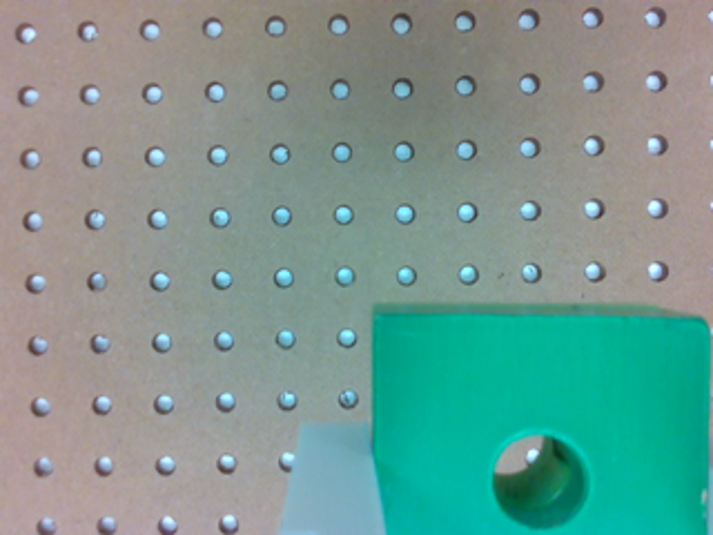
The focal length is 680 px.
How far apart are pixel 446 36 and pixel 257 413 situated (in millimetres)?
171

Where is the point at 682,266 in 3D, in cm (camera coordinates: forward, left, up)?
(27.7, -13.1, 0.0)

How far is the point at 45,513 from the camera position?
0.284m

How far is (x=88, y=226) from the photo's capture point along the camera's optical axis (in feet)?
0.922

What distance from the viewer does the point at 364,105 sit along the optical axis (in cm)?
27.7

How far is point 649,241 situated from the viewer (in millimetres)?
277

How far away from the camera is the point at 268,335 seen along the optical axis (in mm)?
281

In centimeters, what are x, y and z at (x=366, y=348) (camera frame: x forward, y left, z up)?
(28.0, -0.3, -3.4)

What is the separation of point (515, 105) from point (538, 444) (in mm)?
138

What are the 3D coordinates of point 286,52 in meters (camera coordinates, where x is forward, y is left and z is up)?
(0.277, 0.029, 0.086)

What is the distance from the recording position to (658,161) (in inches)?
10.87

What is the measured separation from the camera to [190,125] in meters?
0.278

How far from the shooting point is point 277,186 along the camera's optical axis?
0.278 m

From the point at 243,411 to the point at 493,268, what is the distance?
118mm

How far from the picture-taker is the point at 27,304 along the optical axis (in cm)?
28.1

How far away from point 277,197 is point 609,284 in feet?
0.457

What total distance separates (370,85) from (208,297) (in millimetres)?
109

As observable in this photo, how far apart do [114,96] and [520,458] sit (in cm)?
22.0
